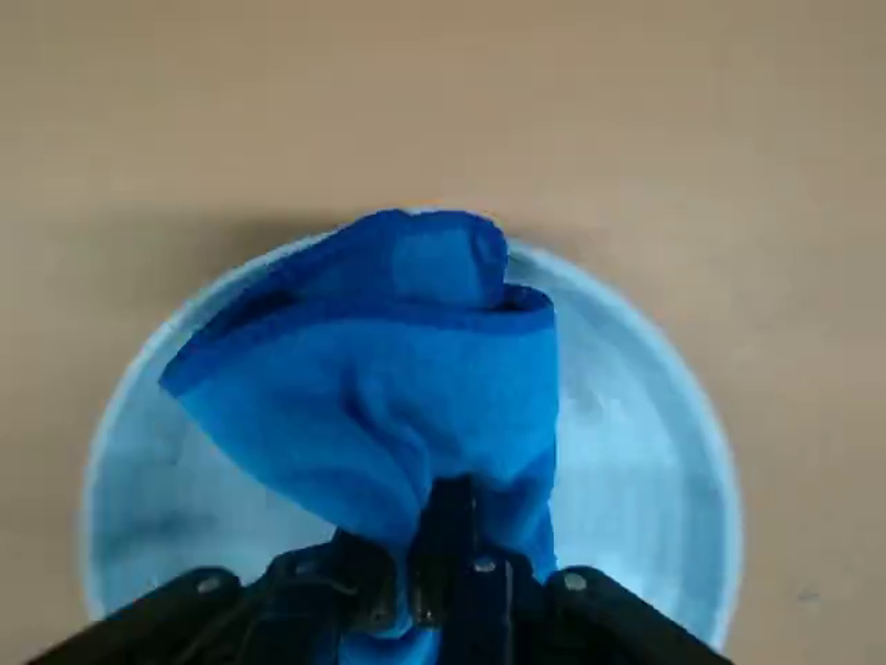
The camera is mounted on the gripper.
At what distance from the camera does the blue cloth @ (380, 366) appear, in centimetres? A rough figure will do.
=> I'd say 14 cm.
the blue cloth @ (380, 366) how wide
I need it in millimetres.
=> 104 mm, roughly.
